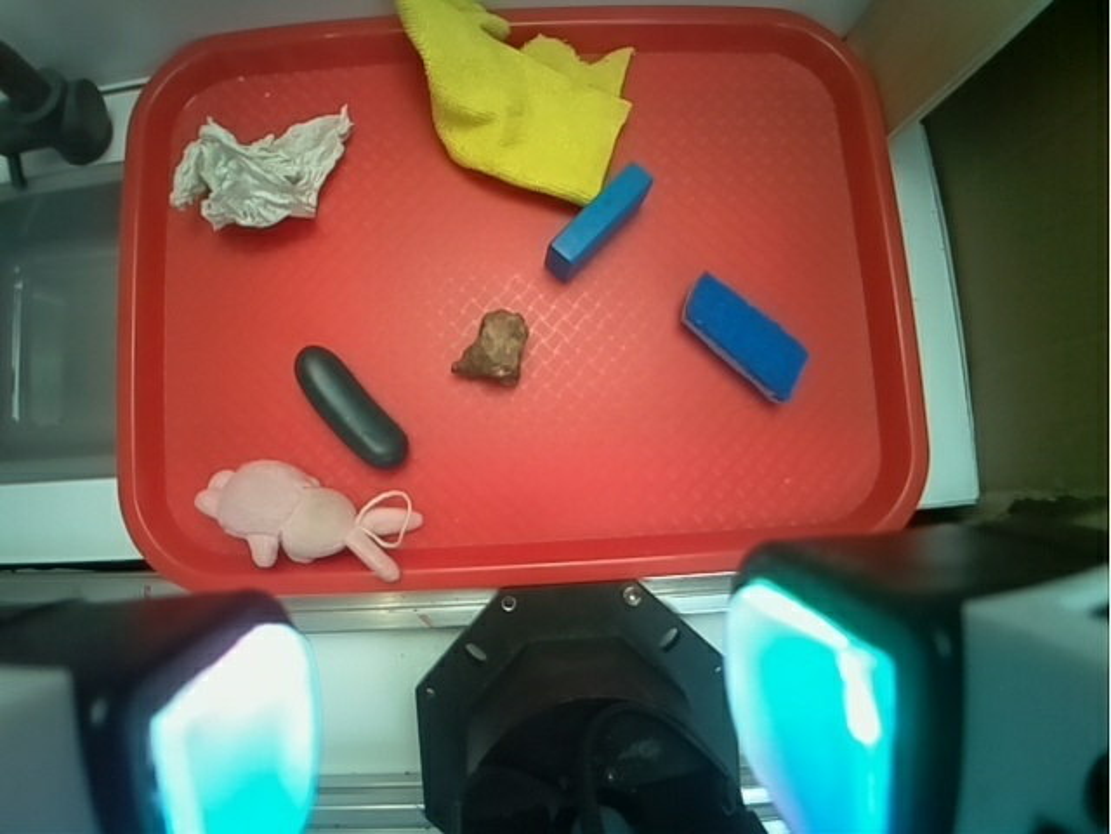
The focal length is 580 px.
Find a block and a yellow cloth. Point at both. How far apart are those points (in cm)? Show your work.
Block: at (754, 346), depth ≈ 30.1 cm
Yellow cloth: at (530, 117), depth ≈ 30.5 cm
Offset across the image ≈ 17.2 cm
Depth offset = 30.5 − 30.1 = 0.4 cm
Total distance = √(offset across the image² + depth offset²) = √(17.2² + 0.4²) = 17.2 cm
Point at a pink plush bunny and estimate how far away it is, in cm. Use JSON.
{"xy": [268, 504], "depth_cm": 27.4}
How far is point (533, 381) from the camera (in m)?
0.310
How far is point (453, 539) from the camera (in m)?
0.302
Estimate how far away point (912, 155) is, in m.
0.333
